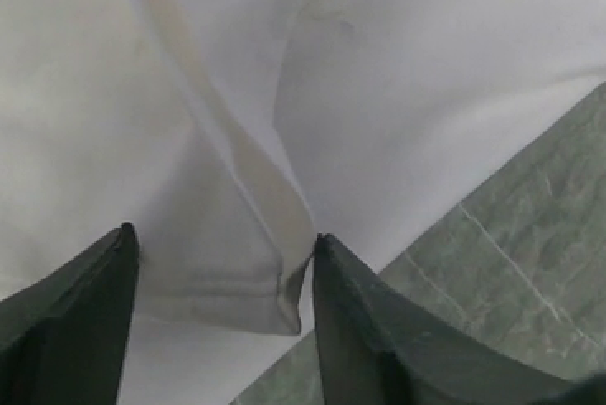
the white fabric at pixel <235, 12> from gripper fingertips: 5.4 centimeters
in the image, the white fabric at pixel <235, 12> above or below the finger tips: above
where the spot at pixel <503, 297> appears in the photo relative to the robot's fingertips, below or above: below
